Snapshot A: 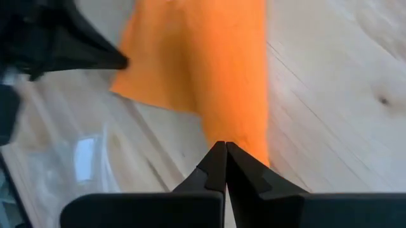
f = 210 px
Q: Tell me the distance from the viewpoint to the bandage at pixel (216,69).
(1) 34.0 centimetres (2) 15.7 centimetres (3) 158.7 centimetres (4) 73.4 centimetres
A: (2) 15.7 centimetres
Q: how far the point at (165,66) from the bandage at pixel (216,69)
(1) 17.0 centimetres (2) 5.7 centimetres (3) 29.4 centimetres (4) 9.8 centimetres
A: (2) 5.7 centimetres
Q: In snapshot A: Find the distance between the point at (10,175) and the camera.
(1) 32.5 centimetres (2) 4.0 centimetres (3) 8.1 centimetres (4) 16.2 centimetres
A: (1) 32.5 centimetres
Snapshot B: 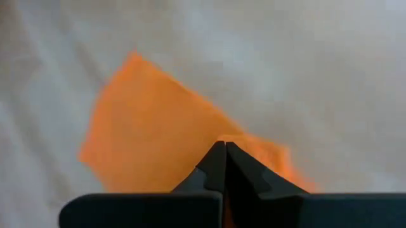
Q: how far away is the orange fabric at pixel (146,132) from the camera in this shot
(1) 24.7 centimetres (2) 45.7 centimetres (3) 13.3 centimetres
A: (3) 13.3 centimetres
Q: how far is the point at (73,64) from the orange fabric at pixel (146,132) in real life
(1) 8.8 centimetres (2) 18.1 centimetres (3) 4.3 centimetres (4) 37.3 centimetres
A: (1) 8.8 centimetres
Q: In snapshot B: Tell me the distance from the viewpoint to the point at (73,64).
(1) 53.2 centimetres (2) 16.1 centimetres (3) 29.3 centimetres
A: (2) 16.1 centimetres
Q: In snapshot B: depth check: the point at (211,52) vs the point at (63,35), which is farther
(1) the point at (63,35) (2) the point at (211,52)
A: (1) the point at (63,35)
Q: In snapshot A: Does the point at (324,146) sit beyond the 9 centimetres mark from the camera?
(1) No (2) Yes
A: (2) Yes
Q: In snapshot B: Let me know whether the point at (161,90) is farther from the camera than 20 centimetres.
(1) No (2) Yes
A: (1) No
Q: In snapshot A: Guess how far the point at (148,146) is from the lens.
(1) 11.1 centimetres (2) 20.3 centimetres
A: (2) 20.3 centimetres
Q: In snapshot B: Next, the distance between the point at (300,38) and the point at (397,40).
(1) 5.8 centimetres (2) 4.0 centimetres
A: (2) 4.0 centimetres
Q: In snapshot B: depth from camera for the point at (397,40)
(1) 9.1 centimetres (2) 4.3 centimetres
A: (1) 9.1 centimetres
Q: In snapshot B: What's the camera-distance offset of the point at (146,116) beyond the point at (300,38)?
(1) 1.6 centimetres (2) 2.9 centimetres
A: (2) 2.9 centimetres
